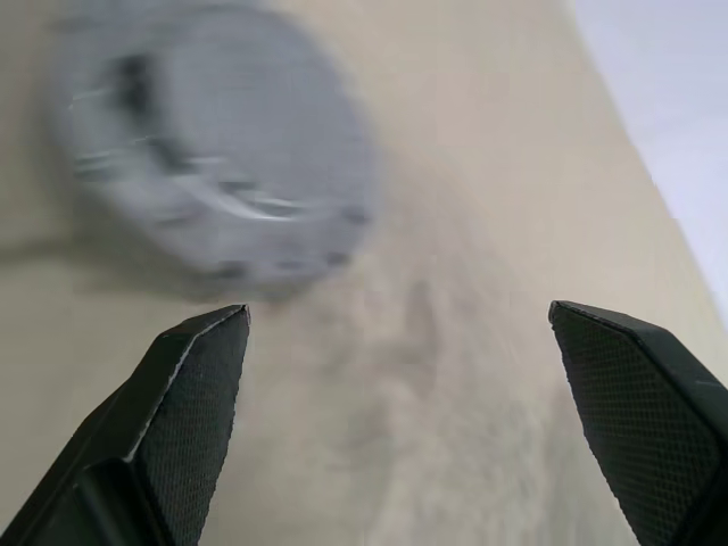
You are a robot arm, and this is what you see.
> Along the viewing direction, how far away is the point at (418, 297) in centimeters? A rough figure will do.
22 centimetres
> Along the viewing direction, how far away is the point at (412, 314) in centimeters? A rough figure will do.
21 centimetres
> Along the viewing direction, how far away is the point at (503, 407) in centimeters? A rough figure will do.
24 centimetres
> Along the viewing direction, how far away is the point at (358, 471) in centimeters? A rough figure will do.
16 centimetres
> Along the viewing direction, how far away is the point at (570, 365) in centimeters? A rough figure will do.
10 centimetres
